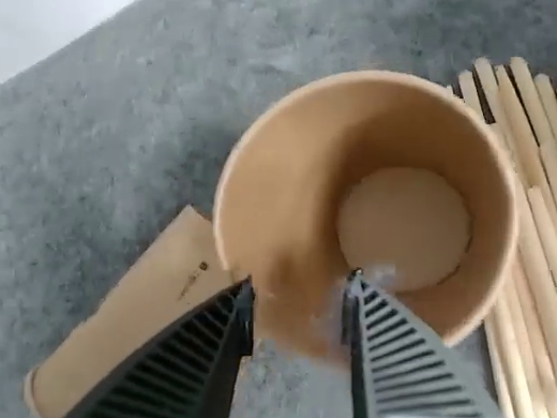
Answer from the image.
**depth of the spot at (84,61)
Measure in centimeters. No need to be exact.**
26 cm from the camera.

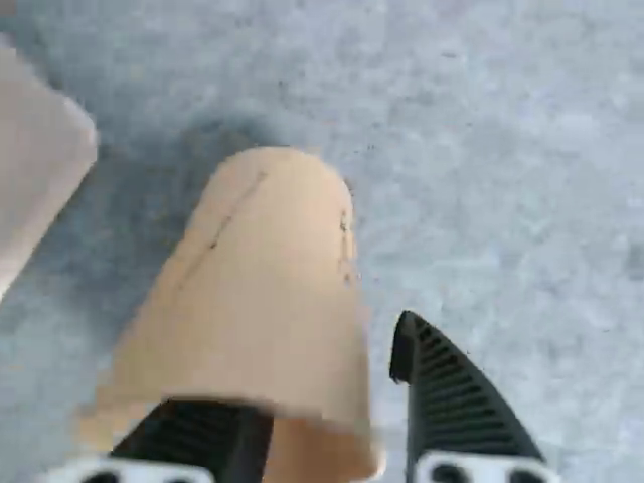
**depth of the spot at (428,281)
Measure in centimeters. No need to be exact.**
20 cm from the camera.

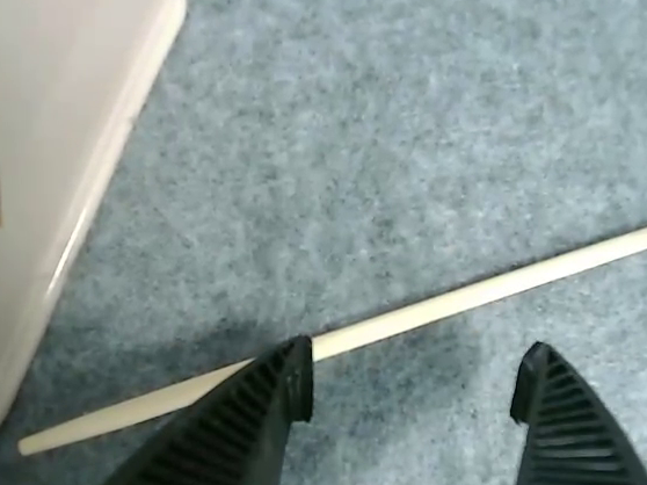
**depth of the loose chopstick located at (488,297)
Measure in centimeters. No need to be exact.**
13 cm from the camera.

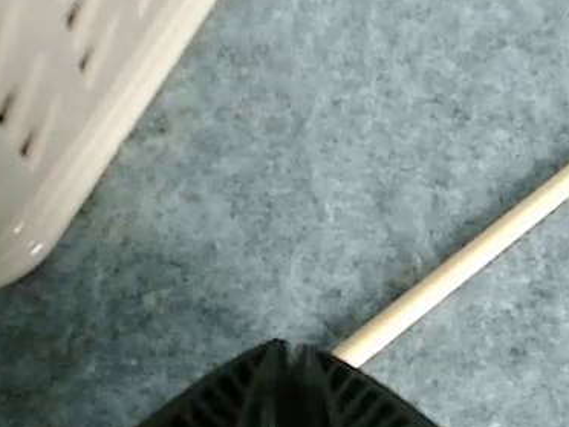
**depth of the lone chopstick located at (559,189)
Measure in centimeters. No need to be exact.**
15 cm from the camera.

